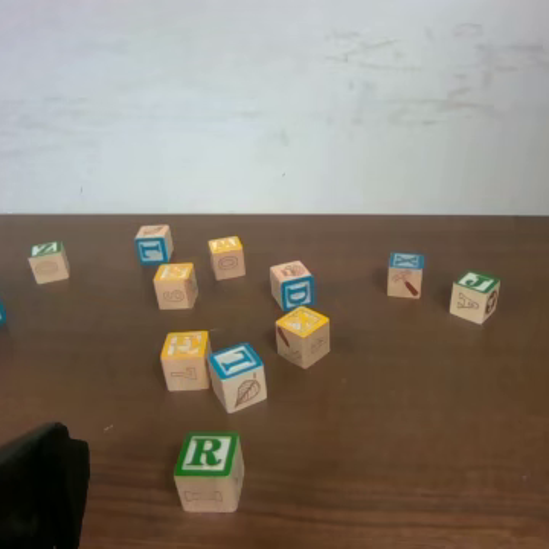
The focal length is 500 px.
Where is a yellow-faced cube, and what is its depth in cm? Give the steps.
Pixel: (301, 327)
Endpoints: (303, 307), (303, 366)
Apparent size = 366 - 307 = 59 px
Real size ~ 4.5 cm
Depth = focal length * real size / apparent size = 500 * 4.5 / 59 = 38.1 cm
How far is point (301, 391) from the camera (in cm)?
35.5
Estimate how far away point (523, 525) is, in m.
0.261
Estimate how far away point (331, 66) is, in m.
0.548
